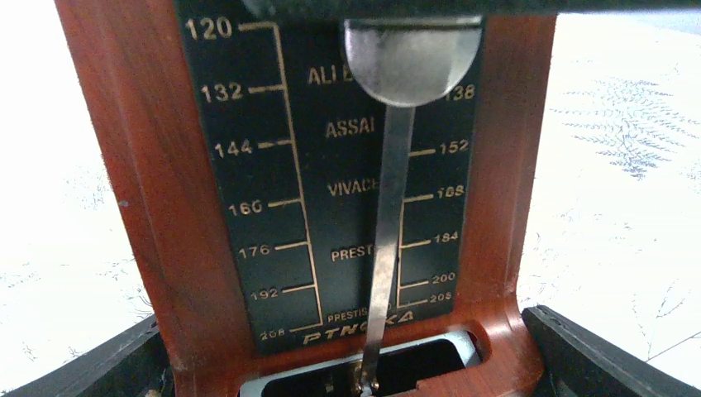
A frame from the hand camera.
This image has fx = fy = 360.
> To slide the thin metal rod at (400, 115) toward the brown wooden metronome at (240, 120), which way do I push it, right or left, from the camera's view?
left
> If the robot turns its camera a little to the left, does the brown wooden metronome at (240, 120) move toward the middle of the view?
yes
